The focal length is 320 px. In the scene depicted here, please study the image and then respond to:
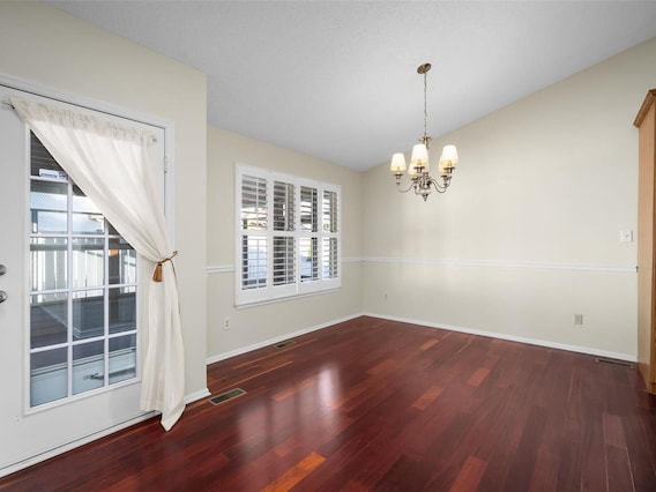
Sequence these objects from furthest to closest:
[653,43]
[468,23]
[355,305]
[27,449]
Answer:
[355,305] > [653,43] > [468,23] > [27,449]

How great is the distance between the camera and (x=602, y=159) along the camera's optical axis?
11.0 feet

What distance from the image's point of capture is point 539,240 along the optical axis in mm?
3729

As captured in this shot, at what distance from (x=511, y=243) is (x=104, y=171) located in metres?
4.18

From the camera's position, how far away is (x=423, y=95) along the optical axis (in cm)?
341

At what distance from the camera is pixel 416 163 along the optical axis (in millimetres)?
2609

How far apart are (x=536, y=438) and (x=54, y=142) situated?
3.38m

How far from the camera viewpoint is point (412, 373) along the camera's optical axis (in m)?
2.95

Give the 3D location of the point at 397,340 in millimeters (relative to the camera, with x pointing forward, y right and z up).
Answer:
(3975, 886, -1189)

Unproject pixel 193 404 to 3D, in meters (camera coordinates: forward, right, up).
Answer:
(2.40, -1.01, -1.20)

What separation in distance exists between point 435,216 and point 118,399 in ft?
13.4

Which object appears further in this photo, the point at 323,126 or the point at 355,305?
the point at 355,305

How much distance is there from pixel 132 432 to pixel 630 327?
4.57 metres

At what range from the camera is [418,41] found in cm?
259

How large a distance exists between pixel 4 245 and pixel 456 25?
11.0 ft

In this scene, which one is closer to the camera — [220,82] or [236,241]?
[220,82]

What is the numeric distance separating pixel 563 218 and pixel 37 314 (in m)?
4.74

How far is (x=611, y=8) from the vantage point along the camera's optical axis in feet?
8.55

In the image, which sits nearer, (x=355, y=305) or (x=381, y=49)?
(x=381, y=49)

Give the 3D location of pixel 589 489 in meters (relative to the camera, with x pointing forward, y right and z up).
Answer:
(1.56, 1.30, -1.21)

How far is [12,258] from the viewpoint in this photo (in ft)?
5.67

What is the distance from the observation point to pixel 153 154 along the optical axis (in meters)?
2.22

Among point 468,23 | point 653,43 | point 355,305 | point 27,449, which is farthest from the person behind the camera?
point 355,305
